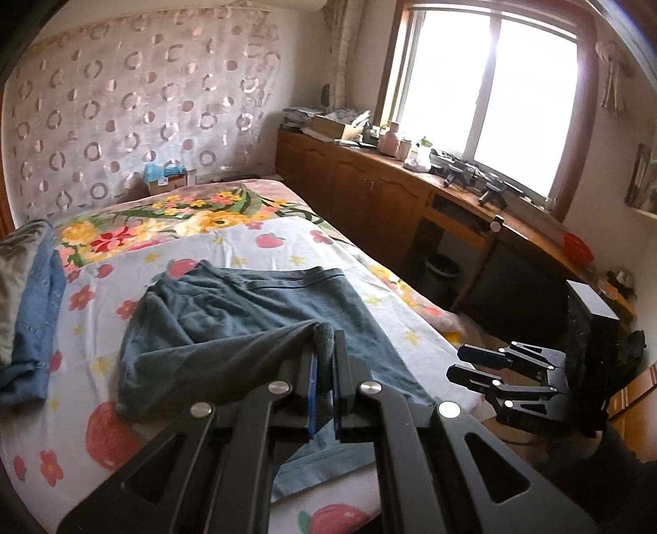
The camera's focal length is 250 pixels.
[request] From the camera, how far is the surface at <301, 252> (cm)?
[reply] 43 centimeters
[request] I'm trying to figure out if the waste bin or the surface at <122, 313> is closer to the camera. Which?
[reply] the surface at <122, 313>
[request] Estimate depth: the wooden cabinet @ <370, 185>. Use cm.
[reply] 147 centimeters
